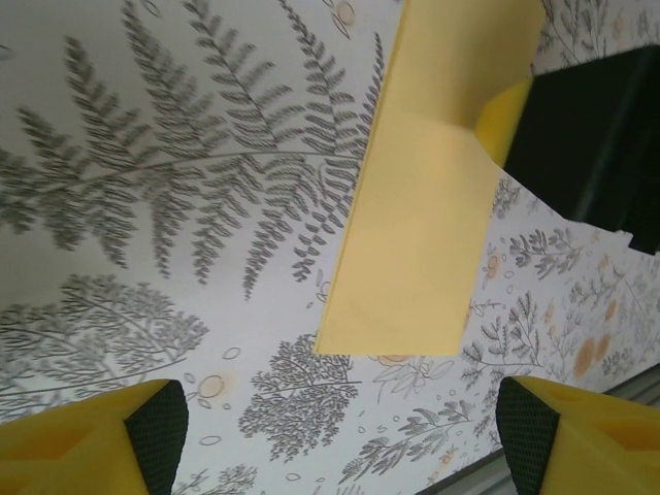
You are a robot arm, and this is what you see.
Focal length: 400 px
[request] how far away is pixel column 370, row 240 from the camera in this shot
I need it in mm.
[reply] That's 175 millimetres.
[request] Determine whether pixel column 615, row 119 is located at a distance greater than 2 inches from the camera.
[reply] Yep
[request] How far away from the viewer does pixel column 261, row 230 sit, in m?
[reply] It's about 0.144 metres away.
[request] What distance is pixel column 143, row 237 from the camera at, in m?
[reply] Looks like 0.121 metres.
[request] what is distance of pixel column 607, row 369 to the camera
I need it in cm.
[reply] About 41.6 centimetres from the camera.
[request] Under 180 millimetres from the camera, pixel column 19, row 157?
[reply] Yep
